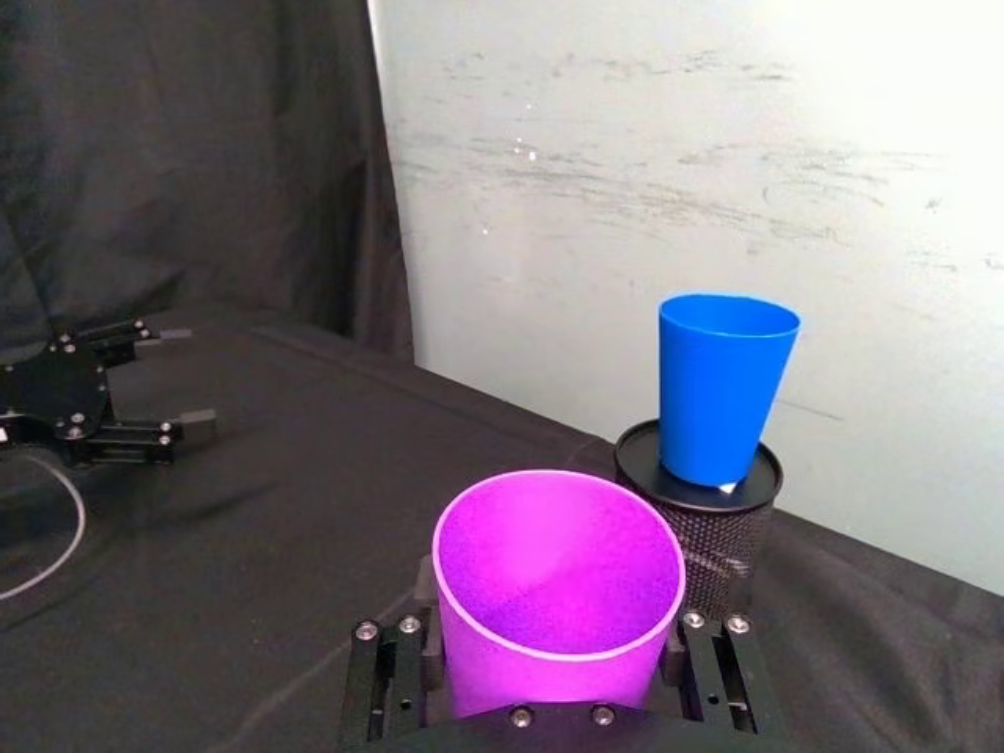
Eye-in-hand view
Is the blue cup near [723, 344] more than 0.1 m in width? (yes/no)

No

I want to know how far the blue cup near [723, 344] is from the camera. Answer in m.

Approximately 0.264 m

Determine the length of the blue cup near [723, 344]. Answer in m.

Approximately 0.096 m

